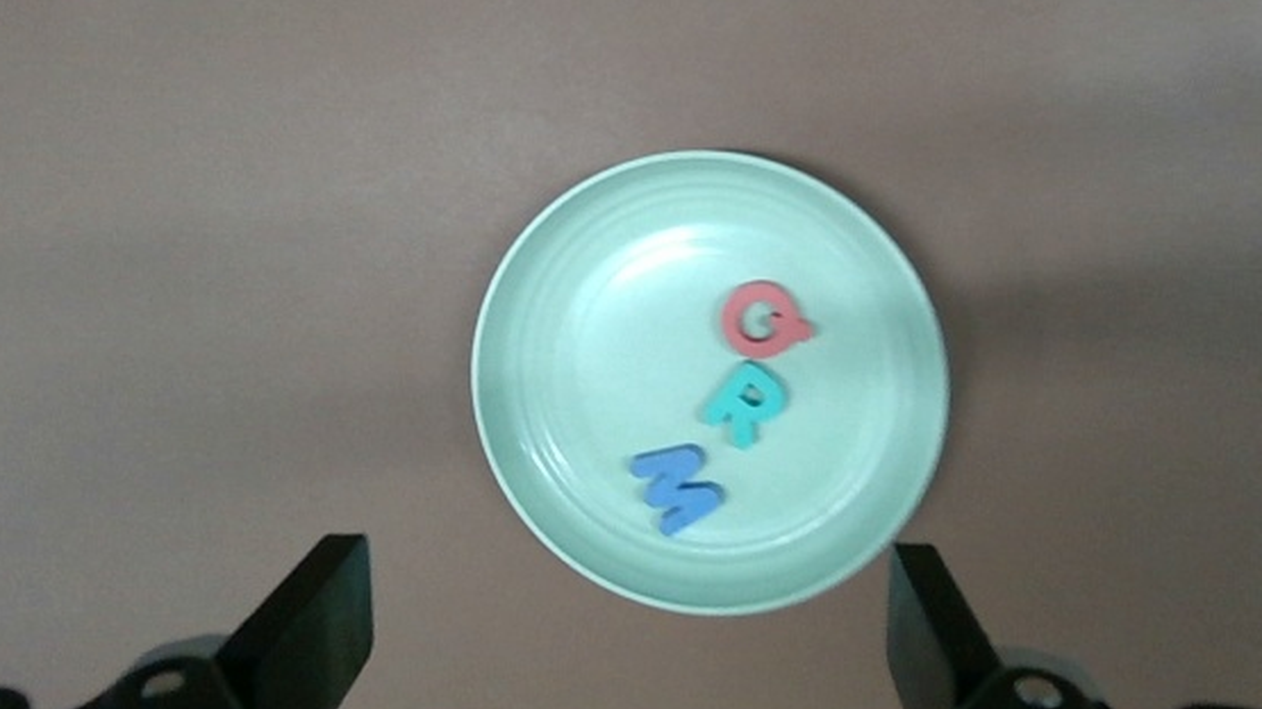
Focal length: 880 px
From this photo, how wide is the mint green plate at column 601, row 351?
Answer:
19.9 cm
